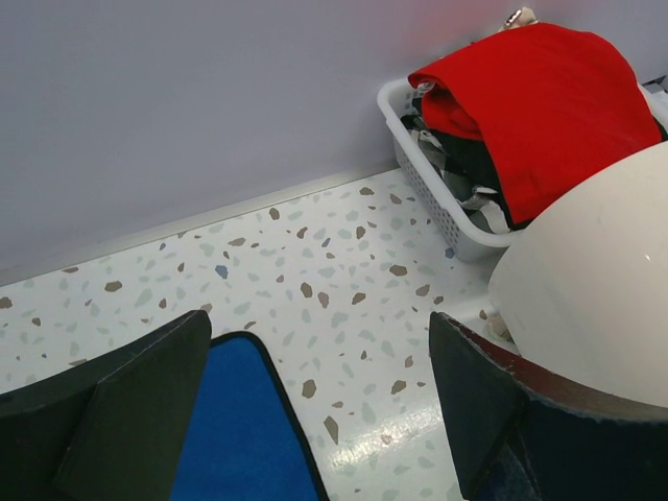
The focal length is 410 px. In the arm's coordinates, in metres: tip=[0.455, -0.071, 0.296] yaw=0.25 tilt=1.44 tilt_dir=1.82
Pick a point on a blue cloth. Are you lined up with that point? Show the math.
Blue cloth: at (242, 453)
Spot straight below the gripper: (325, 447)
Offset right in the picture: about -0.075 m
Offset up in the picture: about -0.007 m
Picture right, in the arm's axes = (cos(yaw), sin(yaw)) = (cos(0.25), sin(0.25)) = (0.969, 0.247)
Picture up, in the arm's axes = (-sin(yaw), cos(yaw)) = (-0.247, 0.969)
Move = offset right * picture right + offset up * picture up = -0.075 * (0.969, 0.247) + (-0.007) * (-0.247, 0.969) = (-0.071, -0.025) m
Goal = tip + move = (0.455, -0.071) + (-0.071, -0.025) = (0.384, -0.096) m
Distance to move = sqrt((-0.071)^2 + (-0.025)^2) = 0.075 m
Lined up (within 0.02 m)? 0.075 >= 0.02, so no
